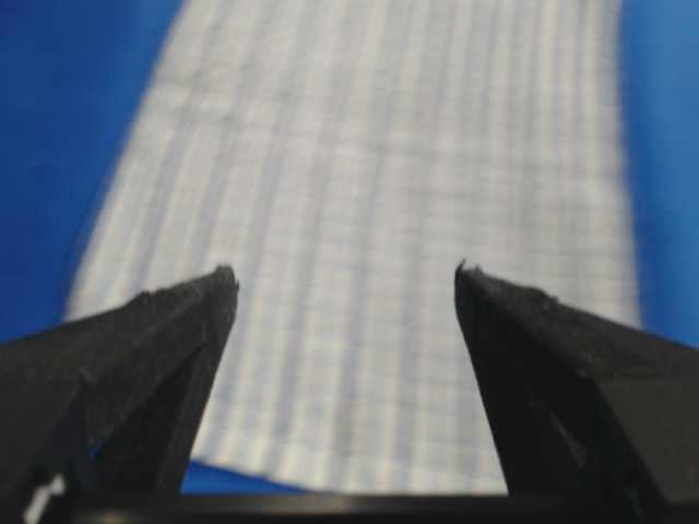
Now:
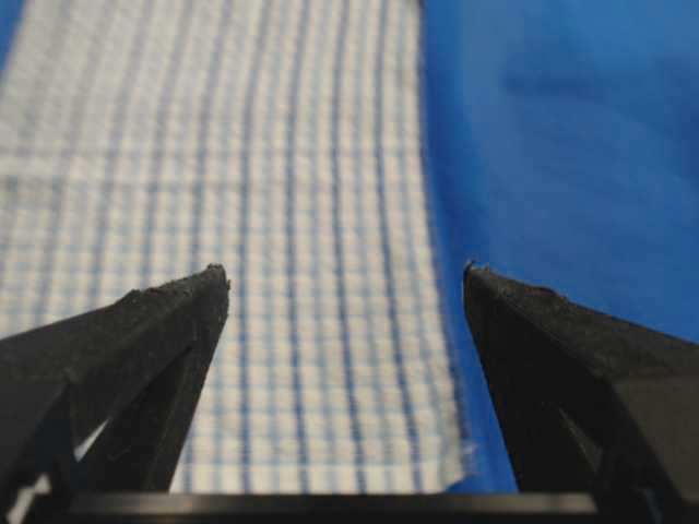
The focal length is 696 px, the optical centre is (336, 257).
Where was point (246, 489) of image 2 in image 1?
[374, 492]
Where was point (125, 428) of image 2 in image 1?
on the gripper
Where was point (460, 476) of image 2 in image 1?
out of view
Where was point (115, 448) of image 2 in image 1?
on the gripper
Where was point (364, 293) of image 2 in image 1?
hidden
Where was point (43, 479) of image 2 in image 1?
on the gripper
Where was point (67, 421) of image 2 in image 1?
on the gripper
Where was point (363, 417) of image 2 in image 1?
hidden
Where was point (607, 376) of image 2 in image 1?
on the gripper
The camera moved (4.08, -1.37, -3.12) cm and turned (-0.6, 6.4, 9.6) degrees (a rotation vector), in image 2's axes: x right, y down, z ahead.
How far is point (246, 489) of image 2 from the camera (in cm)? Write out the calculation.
In image 1: (374, 492)
Lens distortion: small
Without the rotation = (374, 492) rotated by (0.6, -6.4, -9.6) degrees = (334, 480)
Shift in x = 334 - 246 = 88 px
Pixels from centre = 334 - 336 = -2 px
Depth = (focal length * move right - pixels from centre * move ahead) / shift = (696 * 4.08 - (-2) * (-3.12)) / 88 = (2839.68 - 6.24) / 88 = 2833.44 / 88 = 32.2 cm
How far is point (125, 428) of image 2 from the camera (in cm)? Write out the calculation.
In image 1: it moves with the camera, so can't triangulate
Depth by eye: about 13.1 cm
